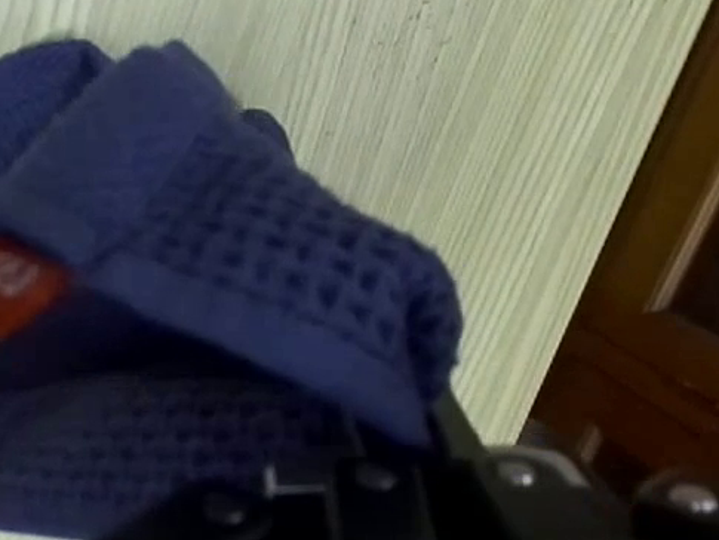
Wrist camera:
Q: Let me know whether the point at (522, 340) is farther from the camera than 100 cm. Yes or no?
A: No.
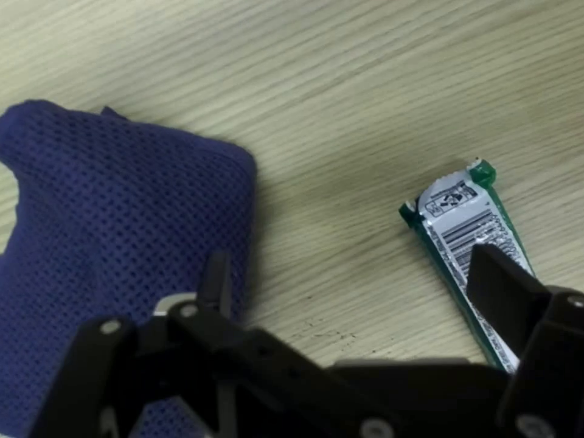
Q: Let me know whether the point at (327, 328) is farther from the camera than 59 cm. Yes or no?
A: No.
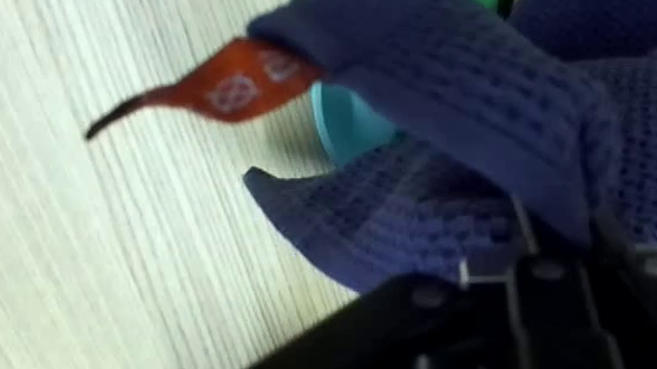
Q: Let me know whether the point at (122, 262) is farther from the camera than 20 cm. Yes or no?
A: Yes.
